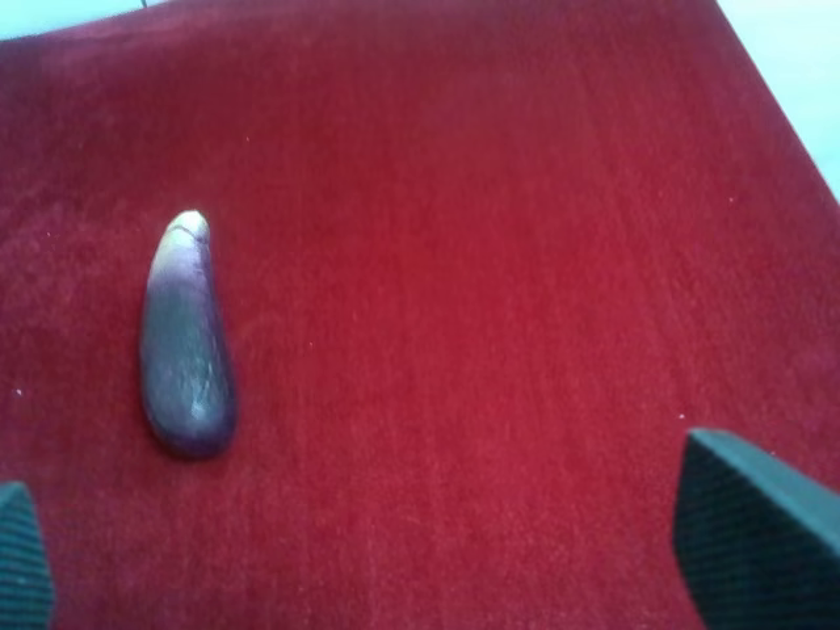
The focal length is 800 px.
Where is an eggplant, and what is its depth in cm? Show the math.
Location: (188, 386)
Opposite edges: (141, 343), (222, 330)
Apparent size = sqrt((222 - 141)^2 + (343 - 330)^2) = 82 px
True size: about 3.8 cm
Depth = focal length * true size / apparent size = 800 * 3.8 / 82 = 37.1 cm
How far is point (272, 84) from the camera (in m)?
0.552
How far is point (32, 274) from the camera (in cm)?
46.4
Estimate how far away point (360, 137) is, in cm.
51.9
